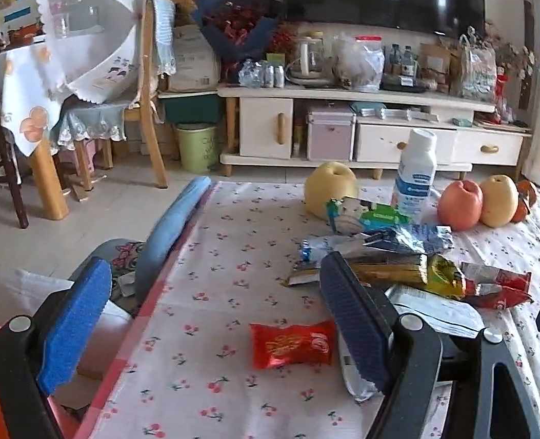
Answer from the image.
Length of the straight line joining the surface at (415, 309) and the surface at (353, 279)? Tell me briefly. approx 0.197 m
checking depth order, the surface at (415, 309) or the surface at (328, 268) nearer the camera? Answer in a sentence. The surface at (328, 268) sits closer.
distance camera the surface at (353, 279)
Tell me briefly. About 0.100 m.
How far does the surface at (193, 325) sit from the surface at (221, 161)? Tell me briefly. ~1.296 m
